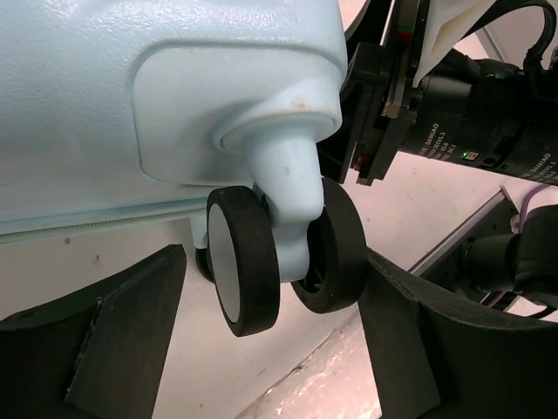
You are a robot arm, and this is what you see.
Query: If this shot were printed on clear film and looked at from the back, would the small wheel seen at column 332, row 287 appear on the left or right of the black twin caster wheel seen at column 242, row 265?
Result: Left.
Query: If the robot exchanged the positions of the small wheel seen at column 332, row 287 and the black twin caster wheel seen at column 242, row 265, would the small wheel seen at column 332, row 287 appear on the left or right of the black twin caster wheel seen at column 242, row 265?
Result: Left.
